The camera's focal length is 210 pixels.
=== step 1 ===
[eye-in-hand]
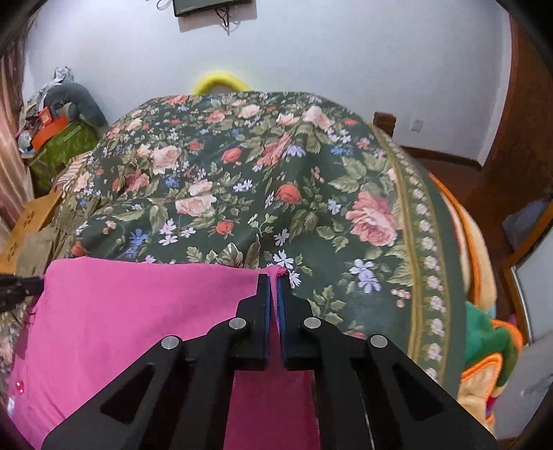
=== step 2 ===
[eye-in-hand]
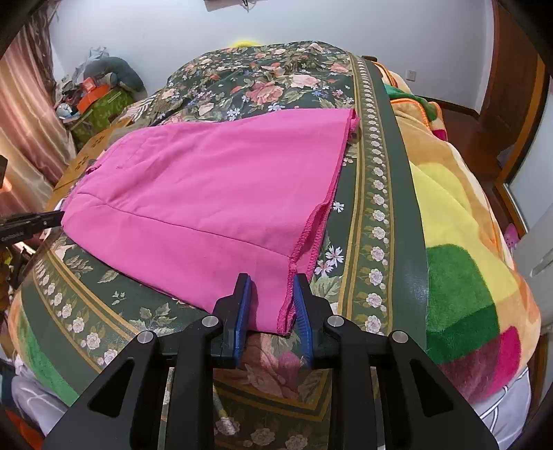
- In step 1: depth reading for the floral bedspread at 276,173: 19.5 centimeters.
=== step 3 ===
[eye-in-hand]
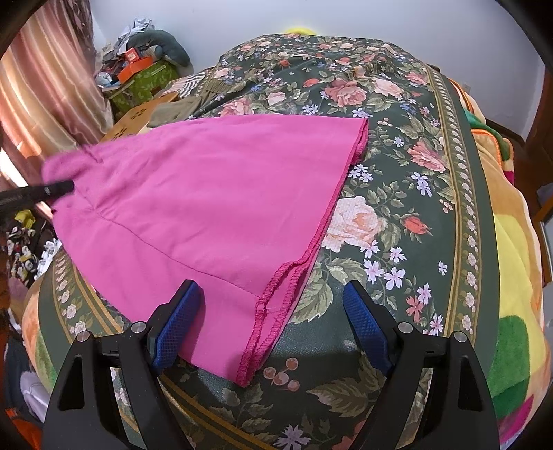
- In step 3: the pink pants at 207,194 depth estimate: 16.0 centimeters.
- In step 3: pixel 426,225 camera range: 13.7 centimeters.
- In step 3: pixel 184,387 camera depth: 7.5 centimeters.
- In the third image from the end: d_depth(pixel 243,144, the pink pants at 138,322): 19.9 centimeters.
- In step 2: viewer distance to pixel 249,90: 31.8 centimeters.
